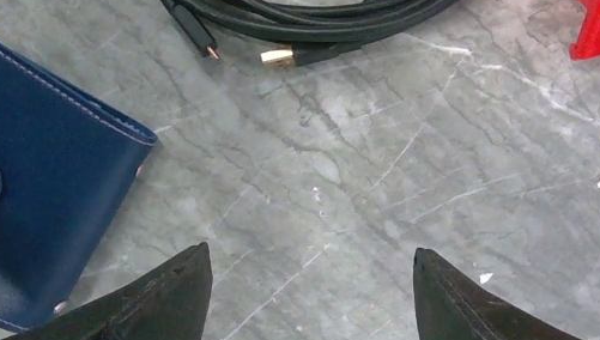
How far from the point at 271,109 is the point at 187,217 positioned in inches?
2.41

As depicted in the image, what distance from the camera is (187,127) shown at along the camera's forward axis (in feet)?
0.745

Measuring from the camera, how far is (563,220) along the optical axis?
0.732 ft

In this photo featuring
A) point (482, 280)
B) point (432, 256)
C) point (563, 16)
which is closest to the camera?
point (432, 256)

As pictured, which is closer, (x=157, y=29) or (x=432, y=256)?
(x=432, y=256)

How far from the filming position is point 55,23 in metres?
0.223

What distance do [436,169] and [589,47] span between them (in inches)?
2.98

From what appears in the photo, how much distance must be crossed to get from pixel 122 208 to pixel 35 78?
2.53 inches

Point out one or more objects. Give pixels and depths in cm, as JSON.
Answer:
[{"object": "card holder", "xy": [40, 195], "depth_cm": 21.5}]

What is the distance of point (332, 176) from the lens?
227mm

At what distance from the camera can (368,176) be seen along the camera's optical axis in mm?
225

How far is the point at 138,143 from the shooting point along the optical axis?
21.2 cm

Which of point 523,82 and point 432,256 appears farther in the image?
point 523,82

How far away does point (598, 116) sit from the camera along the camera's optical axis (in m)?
0.214

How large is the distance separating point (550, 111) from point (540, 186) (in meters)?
0.032

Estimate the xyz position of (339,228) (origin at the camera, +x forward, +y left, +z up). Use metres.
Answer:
(0.230, -0.018, -0.026)

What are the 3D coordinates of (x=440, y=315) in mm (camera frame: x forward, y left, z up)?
(107, -30, -31)

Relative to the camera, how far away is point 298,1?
214 mm
